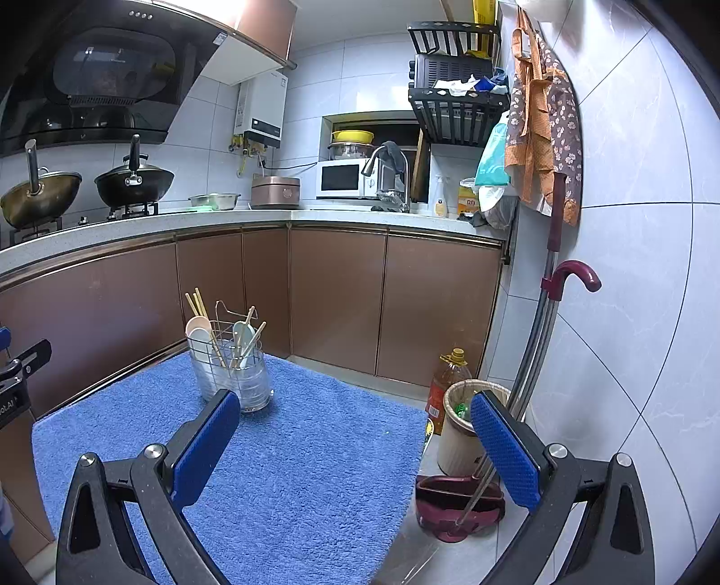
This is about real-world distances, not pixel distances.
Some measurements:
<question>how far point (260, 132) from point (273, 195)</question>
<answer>44.1cm</answer>
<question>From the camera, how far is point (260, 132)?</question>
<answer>131.8cm</answer>
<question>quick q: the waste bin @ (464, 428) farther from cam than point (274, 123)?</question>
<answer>no</answer>
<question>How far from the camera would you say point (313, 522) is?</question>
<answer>25.4cm</answer>
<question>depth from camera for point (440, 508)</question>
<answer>63.4cm</answer>
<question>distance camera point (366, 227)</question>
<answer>105.0cm</answer>
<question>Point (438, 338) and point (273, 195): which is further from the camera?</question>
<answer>point (273, 195)</answer>
